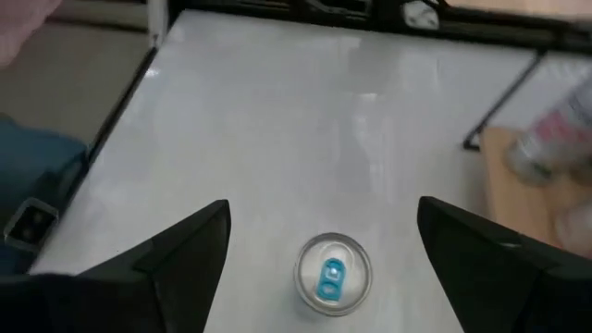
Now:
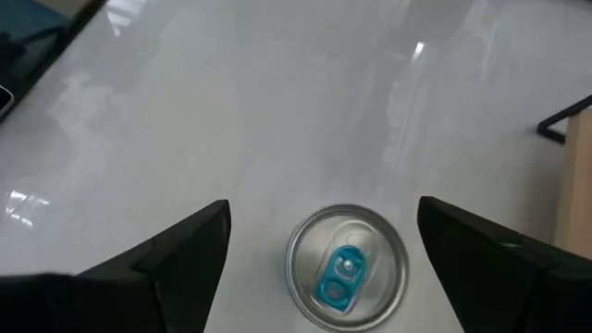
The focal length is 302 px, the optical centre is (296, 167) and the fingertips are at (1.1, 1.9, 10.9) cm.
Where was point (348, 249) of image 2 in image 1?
[332, 261]
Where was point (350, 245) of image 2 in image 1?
[333, 258]
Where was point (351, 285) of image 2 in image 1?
[338, 283]
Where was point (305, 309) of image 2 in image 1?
[311, 303]
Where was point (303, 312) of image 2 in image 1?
[310, 305]
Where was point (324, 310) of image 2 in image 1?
[324, 303]
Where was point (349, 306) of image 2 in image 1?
[339, 296]
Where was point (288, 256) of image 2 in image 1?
[295, 272]
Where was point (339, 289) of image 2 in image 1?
[331, 287]
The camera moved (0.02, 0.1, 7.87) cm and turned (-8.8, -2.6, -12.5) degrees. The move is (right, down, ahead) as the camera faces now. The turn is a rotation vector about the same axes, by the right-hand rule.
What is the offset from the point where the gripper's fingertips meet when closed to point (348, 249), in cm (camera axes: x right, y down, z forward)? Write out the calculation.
In image 1: (332, 261)
Lens distortion: small
With the camera's turn undone = (332, 261) rotated by (8.8, 2.6, 12.5) degrees = (329, 220)
Parallax in y = 220 - 249 = -29 px
Pixels from centre = 220 - 167 = 53 px
Depth = (focal length · move down - pixels from centre · move ahead) / parallax = (302 · 0.1 - 53 · 7.87) / (-29) = (30.2 - 417.11) / (-29) = -386.91 / (-29) = 13.3 cm
Right of the camera = (x - centre x) · depth / focal length = (348 - 296) · 13.3 / 302 = 2.3 cm
Down from the camera = (y - centre y) · depth / focal length = (249 - 167) · 13.3 / 302 = 3.6 cm
Offset = (right, down, depth) - fingertips = (2.3, 3.6, 13.3) - (1.1, 1.9, 10.9) = (1.2, 1.7, 2.4) cm
Would closing now pinch that exact spot? no
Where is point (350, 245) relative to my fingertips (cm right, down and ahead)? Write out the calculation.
In image 1: (333, 258)
Lens distortion: small
With the camera's turn undone = (333, 258) rotated by (8.8, 2.6, 12.5) degrees = (330, 217)
Parallax in y = 217 - 245 = -28 px
Pixels from centre = 217 - 167 = 50 px
Depth = (focal length · move down - pixels from centre · move ahead) / parallax = (302 · 0.1 - 50 · 7.87) / (-28) = (30.2 - 393.5) / (-28) = -363.3 / (-28) = 13.0 cm
Right of the camera = (x - centre x) · depth / focal length = (350 - 296) · 13.0 / 302 = 2.3 cm
Down from the camera = (y - centre y) · depth / focal length = (245 - 167) · 13.0 / 302 = 3.4 cm
Offset = (right, down, depth) - fingertips = (2.3, 3.4, 13.0) - (1.1, 1.9, 10.9) = (1.2, 1.5, 2.1) cm
Would closing now pinch that exact spot? no
